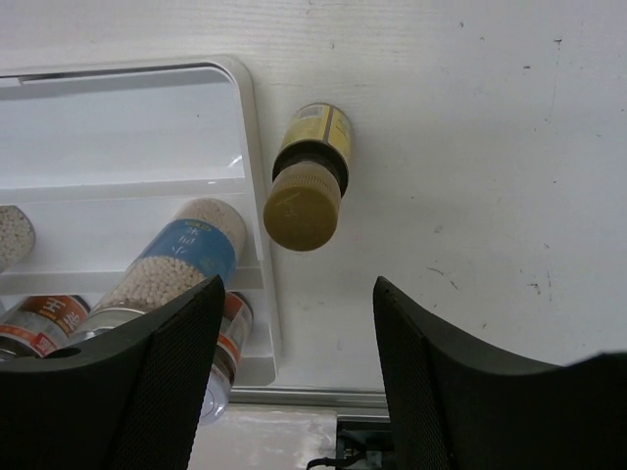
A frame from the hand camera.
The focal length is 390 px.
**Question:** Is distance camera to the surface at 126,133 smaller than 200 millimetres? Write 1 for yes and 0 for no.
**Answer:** 0

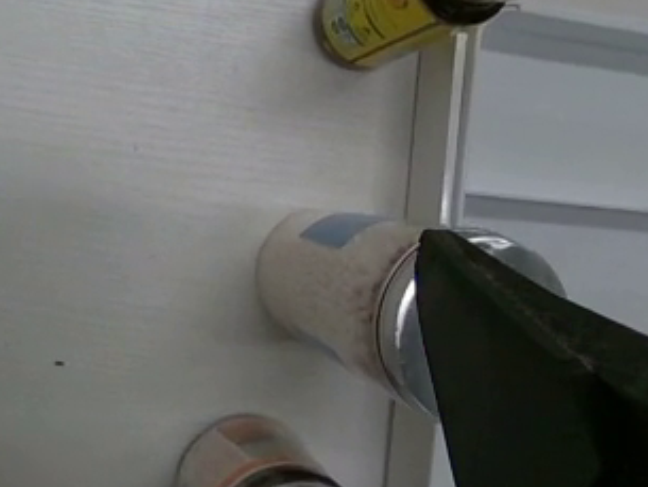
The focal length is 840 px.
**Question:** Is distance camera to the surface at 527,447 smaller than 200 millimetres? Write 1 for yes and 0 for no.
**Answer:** 1

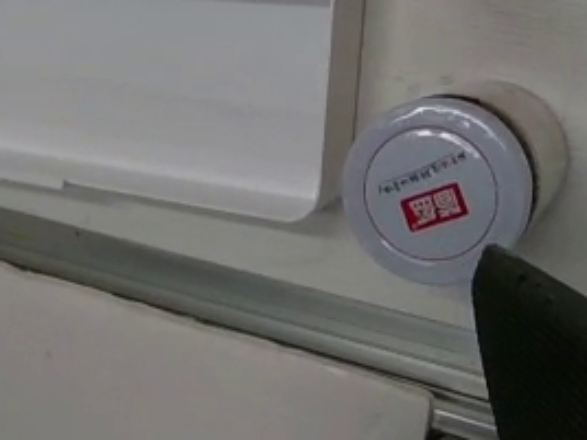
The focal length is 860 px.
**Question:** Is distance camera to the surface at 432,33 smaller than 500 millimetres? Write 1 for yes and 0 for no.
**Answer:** 1

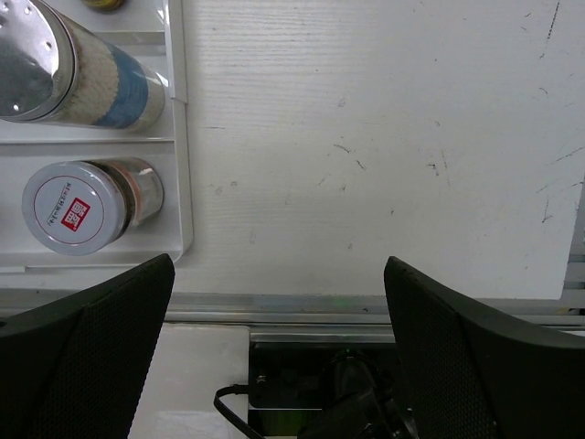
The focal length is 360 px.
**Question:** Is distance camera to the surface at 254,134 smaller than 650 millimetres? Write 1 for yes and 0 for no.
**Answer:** 1

